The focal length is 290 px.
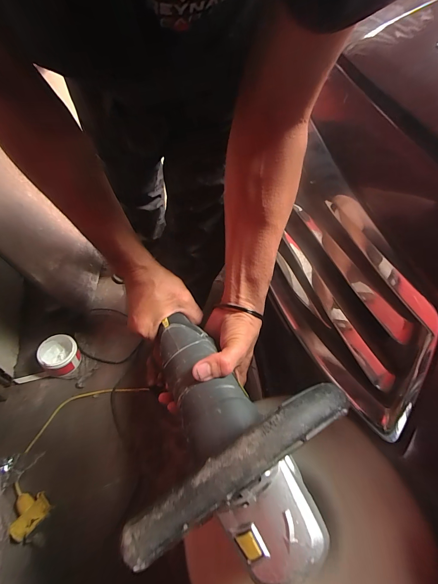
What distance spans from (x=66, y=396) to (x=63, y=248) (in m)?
0.486

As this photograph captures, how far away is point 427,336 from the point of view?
253 mm

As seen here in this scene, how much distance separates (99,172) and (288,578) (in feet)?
1.379

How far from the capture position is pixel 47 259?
0.873 meters

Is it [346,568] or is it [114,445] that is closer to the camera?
[346,568]

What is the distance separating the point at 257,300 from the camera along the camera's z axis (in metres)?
0.360

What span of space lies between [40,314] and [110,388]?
406 millimetres

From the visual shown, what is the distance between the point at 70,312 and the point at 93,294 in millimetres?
117

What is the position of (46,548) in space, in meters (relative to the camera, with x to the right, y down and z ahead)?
(-0.361, 0.534, 0.607)

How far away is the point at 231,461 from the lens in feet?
0.630

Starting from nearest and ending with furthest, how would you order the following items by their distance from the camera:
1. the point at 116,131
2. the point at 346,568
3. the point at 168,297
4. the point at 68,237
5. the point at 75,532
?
the point at 346,568 → the point at 168,297 → the point at 116,131 → the point at 75,532 → the point at 68,237

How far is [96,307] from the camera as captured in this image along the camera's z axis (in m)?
1.015

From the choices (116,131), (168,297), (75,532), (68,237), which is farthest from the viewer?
(68,237)

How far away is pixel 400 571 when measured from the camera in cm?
23.9

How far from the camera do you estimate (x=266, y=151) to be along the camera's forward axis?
299mm

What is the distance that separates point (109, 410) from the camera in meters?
0.816

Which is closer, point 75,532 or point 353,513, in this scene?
point 353,513

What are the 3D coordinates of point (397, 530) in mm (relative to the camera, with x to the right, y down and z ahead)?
(147, 197, 246)

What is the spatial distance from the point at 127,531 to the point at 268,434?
11.3cm

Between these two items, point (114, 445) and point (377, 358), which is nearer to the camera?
point (377, 358)

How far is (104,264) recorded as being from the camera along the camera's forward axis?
1150 mm

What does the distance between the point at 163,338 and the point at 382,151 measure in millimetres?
456

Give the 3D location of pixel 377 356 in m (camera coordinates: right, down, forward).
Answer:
(0.164, 0.067, 0.305)
